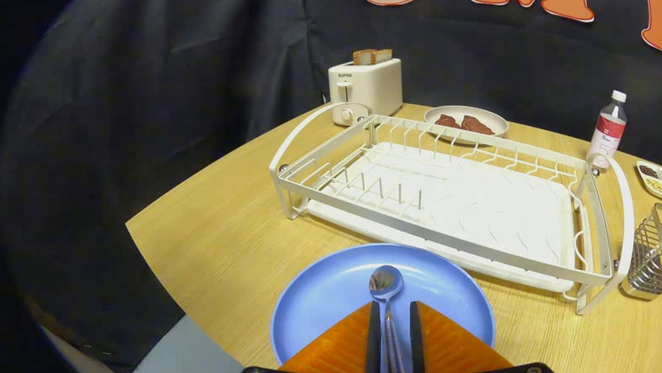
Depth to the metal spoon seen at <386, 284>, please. 21.9 centimeters.
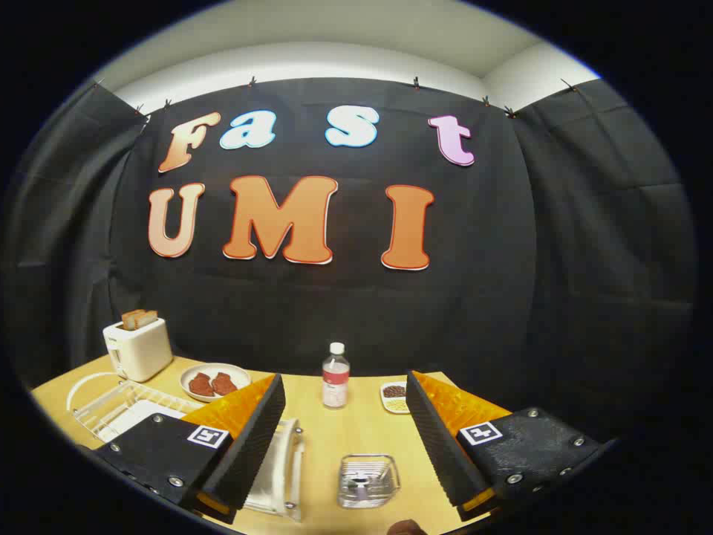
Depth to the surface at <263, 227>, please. 67.4 centimeters.
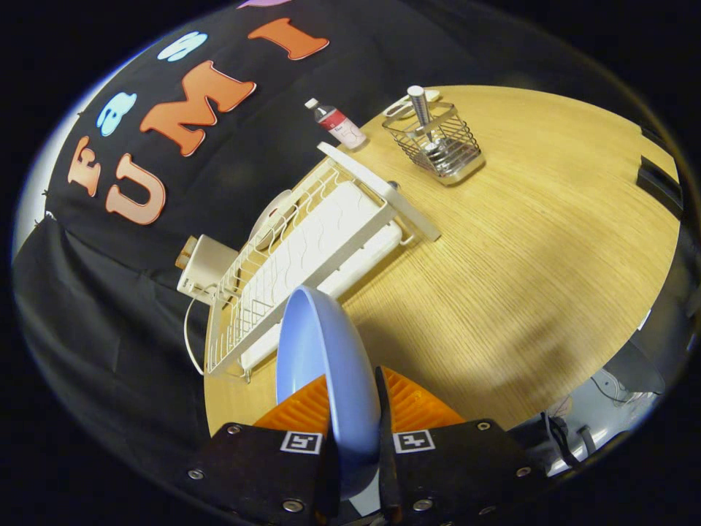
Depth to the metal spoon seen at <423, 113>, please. 17.2 centimeters.
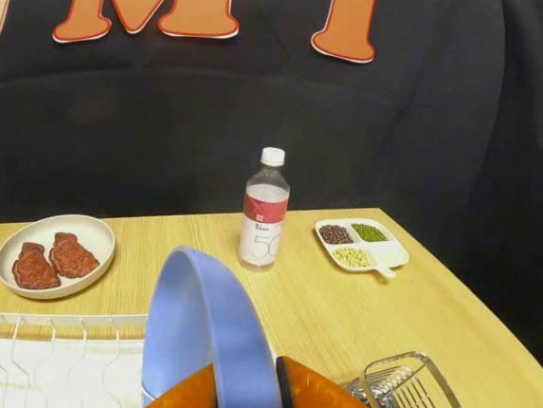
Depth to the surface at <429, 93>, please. 63.1 centimeters.
